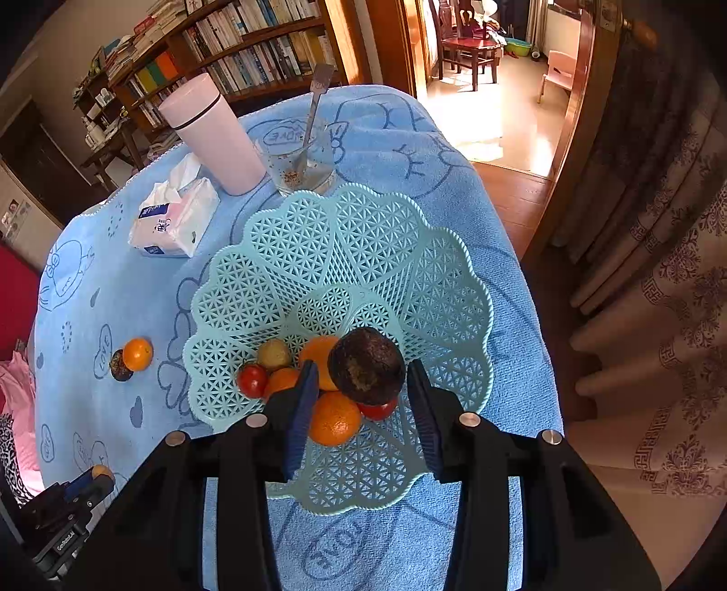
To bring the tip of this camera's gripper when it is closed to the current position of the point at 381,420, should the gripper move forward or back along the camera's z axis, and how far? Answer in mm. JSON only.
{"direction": "forward", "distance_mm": 41}

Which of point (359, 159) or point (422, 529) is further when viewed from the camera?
point (359, 159)

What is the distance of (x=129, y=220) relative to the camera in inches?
14.06

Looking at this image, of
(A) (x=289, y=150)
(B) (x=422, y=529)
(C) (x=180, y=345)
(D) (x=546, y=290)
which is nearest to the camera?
(B) (x=422, y=529)

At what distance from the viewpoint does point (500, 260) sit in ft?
0.616

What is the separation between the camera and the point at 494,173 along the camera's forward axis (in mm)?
1181

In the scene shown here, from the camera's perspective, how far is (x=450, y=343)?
164 millimetres

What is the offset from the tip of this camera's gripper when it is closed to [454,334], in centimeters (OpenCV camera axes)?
(5.6, -1.4, 3.3)

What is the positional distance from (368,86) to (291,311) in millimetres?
359

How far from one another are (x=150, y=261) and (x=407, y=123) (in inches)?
15.31

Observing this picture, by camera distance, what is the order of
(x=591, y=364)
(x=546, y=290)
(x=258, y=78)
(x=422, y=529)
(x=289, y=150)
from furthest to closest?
(x=258, y=78), (x=546, y=290), (x=591, y=364), (x=289, y=150), (x=422, y=529)

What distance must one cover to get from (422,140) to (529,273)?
61.0cm

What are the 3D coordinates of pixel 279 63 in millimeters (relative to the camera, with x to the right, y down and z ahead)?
(-340, -982, 828)

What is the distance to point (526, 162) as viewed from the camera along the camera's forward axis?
48.17 inches

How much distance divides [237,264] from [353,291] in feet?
0.319

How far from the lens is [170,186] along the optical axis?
0.254 meters

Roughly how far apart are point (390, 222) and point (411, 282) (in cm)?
4.4

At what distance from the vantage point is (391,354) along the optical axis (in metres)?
0.116

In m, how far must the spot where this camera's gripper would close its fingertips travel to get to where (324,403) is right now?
0.051

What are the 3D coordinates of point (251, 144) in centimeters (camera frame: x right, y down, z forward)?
(-13.0, -18.3, 27.9)

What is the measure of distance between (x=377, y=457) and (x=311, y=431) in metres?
0.045

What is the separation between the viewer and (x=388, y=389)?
115mm

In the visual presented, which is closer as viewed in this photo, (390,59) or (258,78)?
(390,59)

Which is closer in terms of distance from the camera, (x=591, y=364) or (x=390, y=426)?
(x=390, y=426)

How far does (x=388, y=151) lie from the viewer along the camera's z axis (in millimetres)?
281

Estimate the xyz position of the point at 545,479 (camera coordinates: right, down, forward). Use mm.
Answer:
(48, 47, 49)

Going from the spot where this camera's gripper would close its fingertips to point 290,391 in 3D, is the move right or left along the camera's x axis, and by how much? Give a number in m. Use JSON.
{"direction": "left", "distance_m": 0.027}
